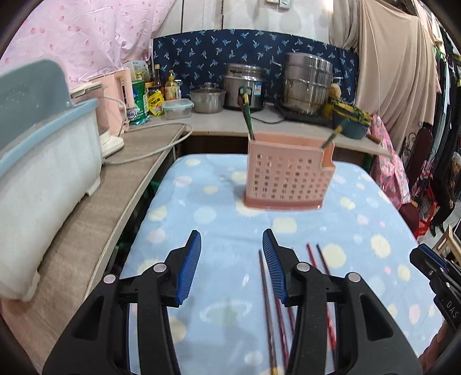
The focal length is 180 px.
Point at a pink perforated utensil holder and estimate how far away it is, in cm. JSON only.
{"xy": [290, 173], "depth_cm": 31.9}
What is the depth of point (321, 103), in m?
0.767
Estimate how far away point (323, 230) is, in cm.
32.0
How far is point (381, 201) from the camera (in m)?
0.391
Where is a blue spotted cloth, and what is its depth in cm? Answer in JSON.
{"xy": [218, 328], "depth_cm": 18.3}
